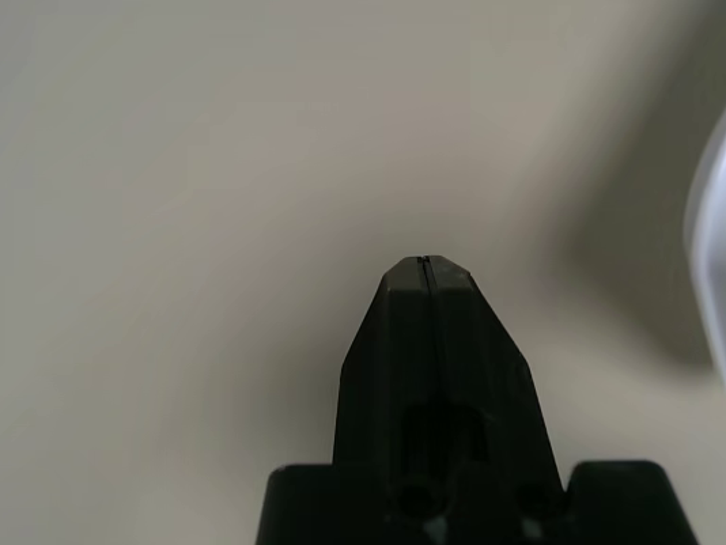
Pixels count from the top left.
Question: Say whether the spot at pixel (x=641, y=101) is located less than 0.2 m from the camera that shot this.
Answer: yes

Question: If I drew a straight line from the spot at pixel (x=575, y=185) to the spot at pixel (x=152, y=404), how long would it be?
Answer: Around 14.3 cm, point to point.

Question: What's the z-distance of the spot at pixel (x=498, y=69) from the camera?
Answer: Estimated at 17.5 cm.

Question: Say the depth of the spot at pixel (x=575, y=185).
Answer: Roughly 15.6 cm from the viewpoint.

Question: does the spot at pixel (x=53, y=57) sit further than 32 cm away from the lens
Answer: no

